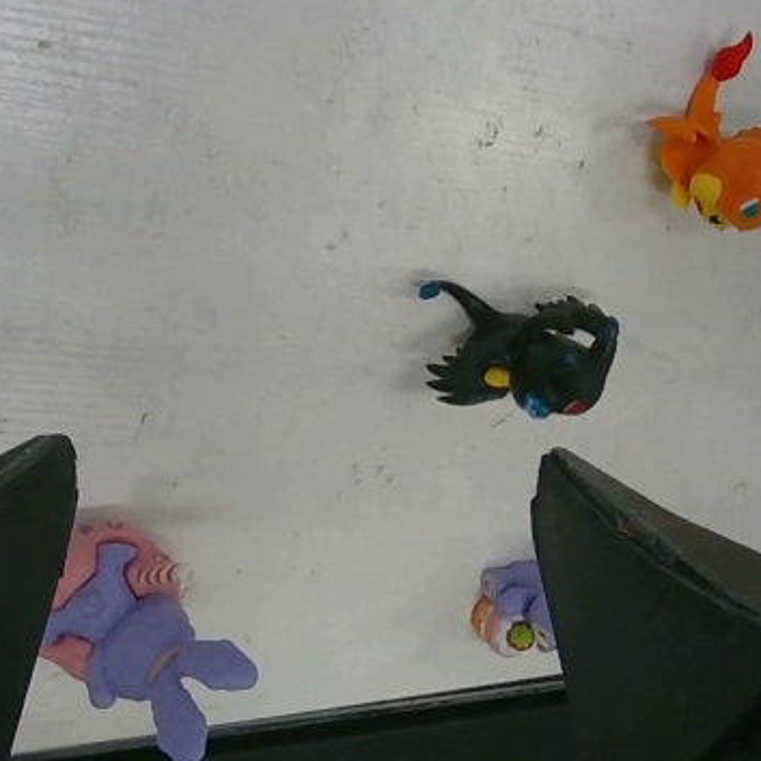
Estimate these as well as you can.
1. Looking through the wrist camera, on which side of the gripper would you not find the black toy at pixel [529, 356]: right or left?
left
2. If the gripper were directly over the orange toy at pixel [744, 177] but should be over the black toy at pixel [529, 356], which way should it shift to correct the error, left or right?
left
